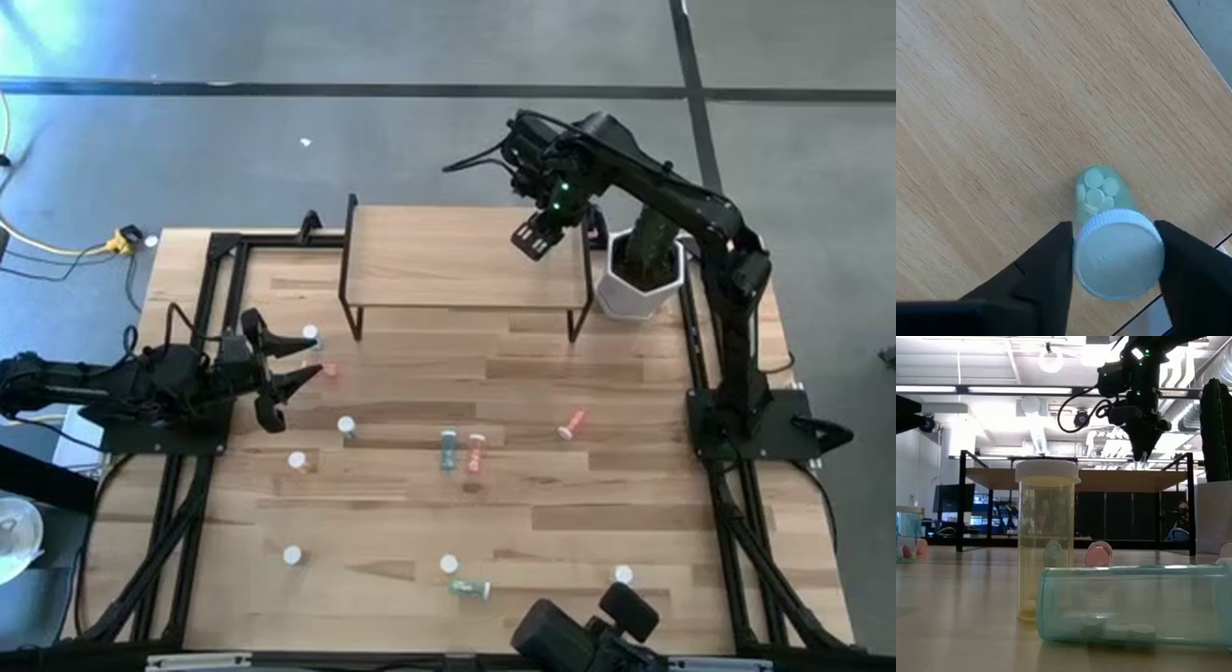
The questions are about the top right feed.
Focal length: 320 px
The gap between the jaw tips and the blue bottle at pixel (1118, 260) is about 2.1 cm.
